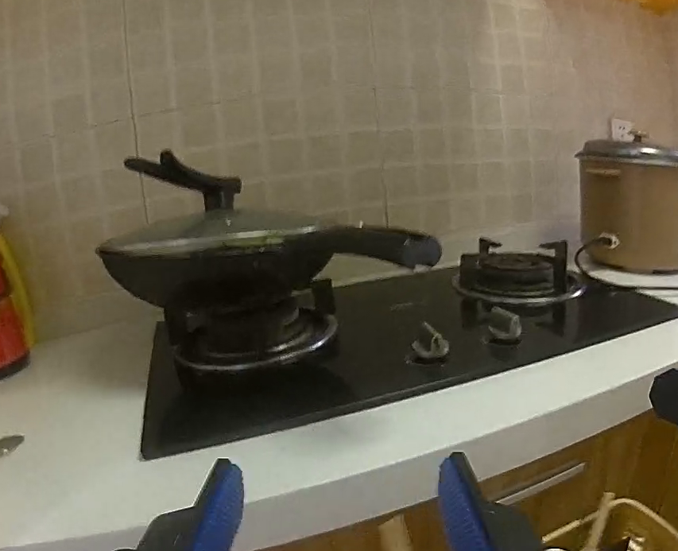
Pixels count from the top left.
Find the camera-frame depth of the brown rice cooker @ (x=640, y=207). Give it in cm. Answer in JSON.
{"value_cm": 77.6}
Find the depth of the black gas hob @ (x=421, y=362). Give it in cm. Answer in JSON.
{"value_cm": 51.0}
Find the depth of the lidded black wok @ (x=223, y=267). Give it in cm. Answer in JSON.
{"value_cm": 48.3}
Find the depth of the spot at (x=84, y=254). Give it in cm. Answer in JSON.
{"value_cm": 79.2}
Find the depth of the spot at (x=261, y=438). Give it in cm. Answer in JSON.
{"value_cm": 40.4}
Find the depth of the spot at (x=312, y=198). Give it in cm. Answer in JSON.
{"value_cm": 90.5}
